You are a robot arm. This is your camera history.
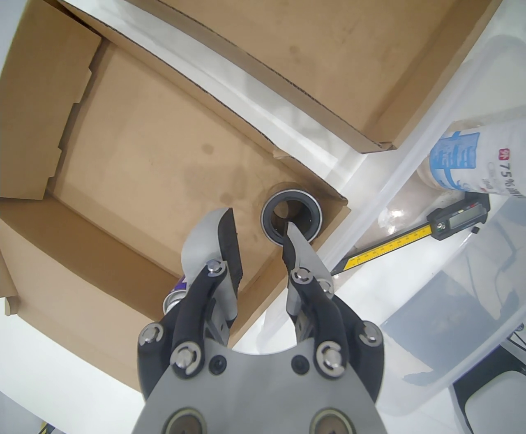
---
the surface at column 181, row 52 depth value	191 mm.
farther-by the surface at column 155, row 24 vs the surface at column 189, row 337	116 mm.
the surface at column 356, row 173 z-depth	213 mm.
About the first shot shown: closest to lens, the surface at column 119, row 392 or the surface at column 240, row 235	The surface at column 240, row 235.
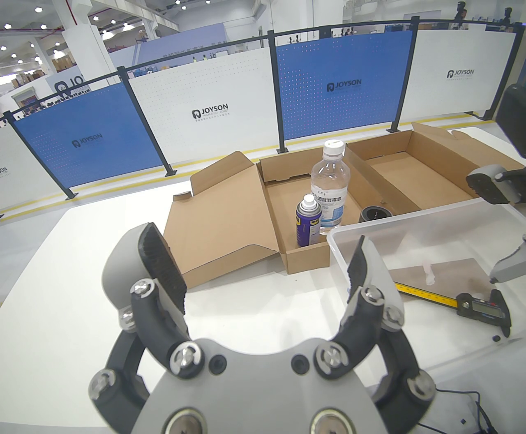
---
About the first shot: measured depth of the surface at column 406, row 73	181 mm.
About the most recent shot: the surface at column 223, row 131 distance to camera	2308 mm.
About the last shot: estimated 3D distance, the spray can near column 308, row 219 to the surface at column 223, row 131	2322 mm.
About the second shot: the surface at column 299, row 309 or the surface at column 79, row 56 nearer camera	The surface at column 299, row 309.
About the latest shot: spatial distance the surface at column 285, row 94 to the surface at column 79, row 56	2508 mm.
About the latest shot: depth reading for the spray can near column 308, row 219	333 mm.
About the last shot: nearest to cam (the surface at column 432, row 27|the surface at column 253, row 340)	The surface at column 253, row 340.
